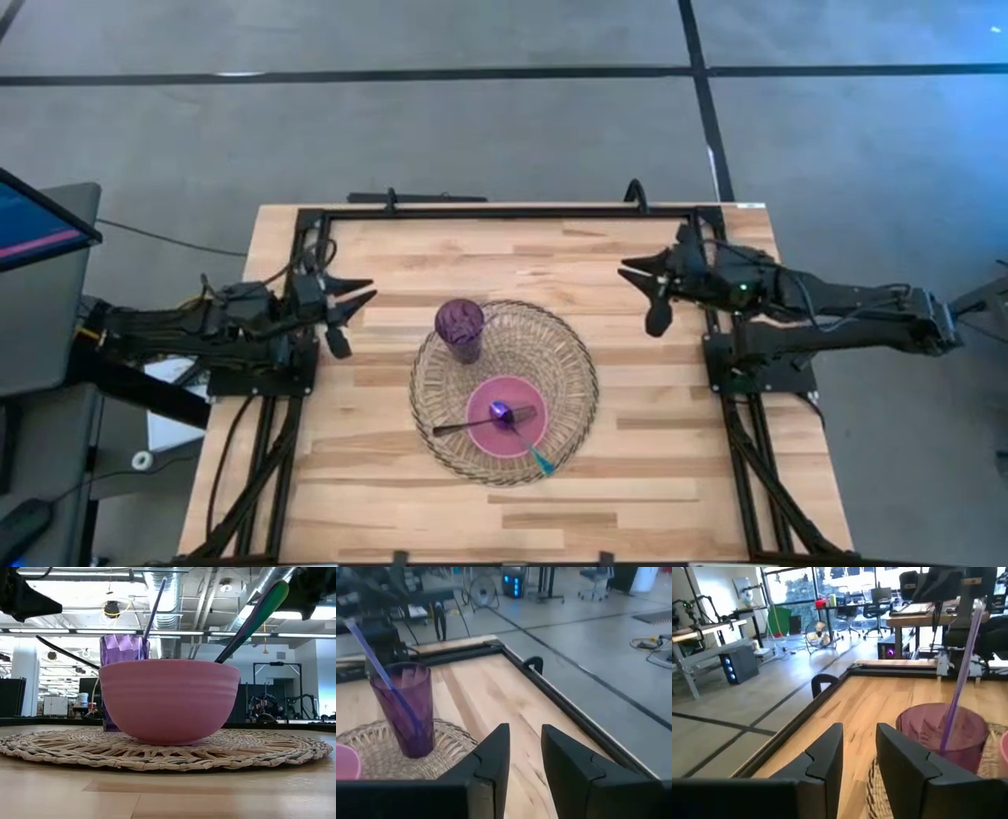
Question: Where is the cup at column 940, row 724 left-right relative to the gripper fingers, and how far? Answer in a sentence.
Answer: To line the gripper up with the cup at column 940, row 724, it needs to move 11.2 cm to the right.

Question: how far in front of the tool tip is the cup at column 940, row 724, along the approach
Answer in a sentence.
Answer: In the gripper's forward direction, the gap from the tips to the cup at column 940, row 724 measures 15.1 cm.

